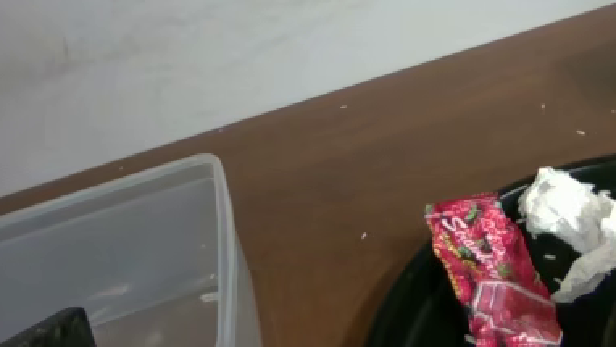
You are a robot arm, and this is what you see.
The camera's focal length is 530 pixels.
Query: In a top-to-bottom list of what's in the photo, would the tissue at (586, 226) be placed after the wrapper at (495, 280)?
Result: no
Query: If something struck the wrapper at (495, 280) on its left as seen in the photo, would the wrapper at (495, 280) move toward the middle or the edge of the frame?
Result: the edge
